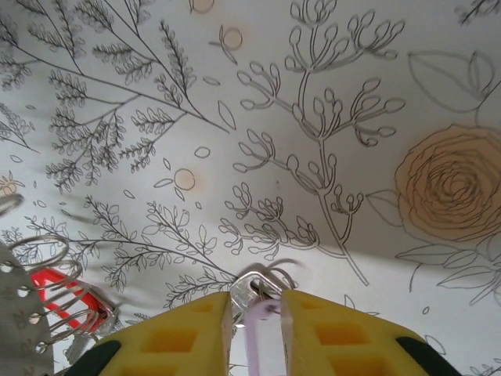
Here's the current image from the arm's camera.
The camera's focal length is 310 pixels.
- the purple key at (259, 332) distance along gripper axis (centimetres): 2.4
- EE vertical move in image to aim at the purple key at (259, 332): down
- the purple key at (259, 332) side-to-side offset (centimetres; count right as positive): 0.2
